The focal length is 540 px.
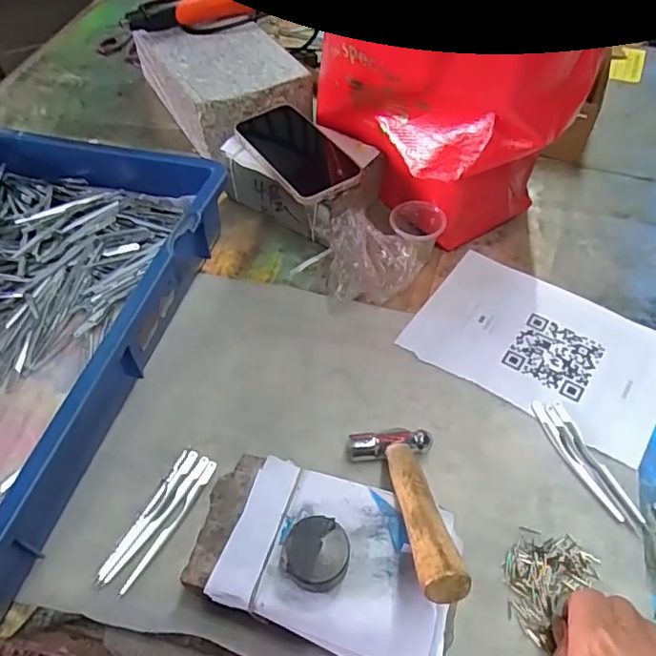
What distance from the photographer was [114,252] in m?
0.514

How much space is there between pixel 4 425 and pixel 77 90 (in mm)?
489

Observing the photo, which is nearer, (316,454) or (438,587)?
(438,587)

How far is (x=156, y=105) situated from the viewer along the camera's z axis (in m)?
0.699

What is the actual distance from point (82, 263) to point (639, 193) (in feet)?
1.918

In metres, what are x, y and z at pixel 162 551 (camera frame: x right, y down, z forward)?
(-0.114, 0.154, 0.370)

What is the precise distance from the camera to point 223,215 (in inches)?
22.51

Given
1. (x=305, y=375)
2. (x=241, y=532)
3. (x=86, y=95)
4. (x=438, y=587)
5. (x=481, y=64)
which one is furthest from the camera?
(x=86, y=95)

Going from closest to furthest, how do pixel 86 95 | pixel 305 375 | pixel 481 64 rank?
pixel 481 64
pixel 305 375
pixel 86 95

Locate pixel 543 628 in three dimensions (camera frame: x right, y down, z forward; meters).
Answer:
(0.136, 0.191, 0.341)

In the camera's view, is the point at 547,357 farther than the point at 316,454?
Yes

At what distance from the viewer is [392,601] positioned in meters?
0.312

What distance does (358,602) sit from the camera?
0.313 metres

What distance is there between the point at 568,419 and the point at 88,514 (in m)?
0.370

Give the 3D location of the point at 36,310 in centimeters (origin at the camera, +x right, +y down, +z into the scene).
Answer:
(-25.4, -1.5, 46.9)

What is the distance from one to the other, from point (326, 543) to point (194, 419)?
0.167 meters

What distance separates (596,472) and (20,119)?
729 mm

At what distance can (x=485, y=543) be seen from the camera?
0.370 m

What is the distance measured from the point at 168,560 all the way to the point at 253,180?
0.353 meters

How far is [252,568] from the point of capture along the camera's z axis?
12.71 inches

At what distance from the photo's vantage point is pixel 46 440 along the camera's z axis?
33.9 centimetres

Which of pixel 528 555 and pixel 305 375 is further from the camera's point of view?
pixel 305 375

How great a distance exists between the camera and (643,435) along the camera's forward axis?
416 millimetres
